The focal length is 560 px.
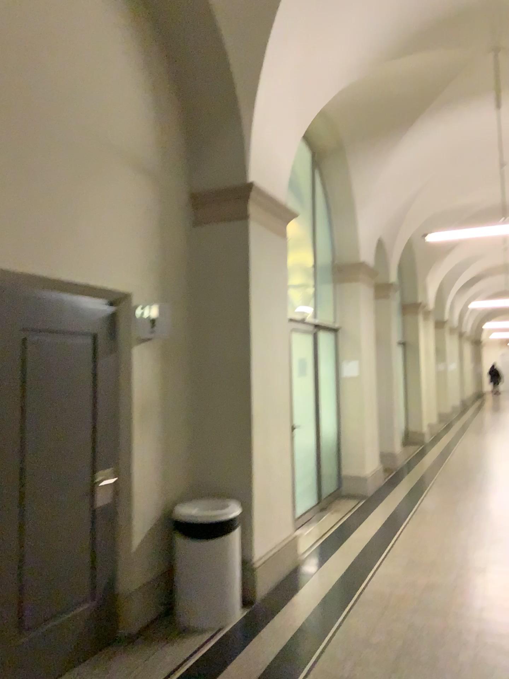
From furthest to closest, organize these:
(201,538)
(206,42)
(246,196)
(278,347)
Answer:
(278,347) > (246,196) > (206,42) > (201,538)

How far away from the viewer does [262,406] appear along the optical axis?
173 inches

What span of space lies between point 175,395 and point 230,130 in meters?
2.02

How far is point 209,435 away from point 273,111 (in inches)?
103

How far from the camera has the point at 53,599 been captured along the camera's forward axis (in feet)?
10.1

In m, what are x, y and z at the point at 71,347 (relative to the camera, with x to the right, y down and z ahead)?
(-1.06, 0.09, 3.29)

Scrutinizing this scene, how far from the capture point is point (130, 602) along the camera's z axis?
138 inches

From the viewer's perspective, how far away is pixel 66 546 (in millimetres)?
3189

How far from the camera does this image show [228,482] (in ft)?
13.6

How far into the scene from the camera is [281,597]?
167 inches

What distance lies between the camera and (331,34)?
450cm

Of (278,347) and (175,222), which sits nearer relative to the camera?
(175,222)

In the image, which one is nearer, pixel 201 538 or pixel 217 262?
pixel 201 538

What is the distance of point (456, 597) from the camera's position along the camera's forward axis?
4102mm

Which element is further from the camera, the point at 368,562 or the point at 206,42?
the point at 368,562

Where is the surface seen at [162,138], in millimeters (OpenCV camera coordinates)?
(-678, -1435, 4168)

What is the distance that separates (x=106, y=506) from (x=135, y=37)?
3103mm

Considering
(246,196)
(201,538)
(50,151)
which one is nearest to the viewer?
(50,151)

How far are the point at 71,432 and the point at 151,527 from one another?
3.10ft

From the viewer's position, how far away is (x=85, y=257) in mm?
3318

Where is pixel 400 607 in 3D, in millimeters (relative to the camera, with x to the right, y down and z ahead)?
(1031, 1931, 3957)

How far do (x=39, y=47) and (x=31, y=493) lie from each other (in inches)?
93.5

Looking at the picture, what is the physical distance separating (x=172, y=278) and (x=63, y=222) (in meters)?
1.20
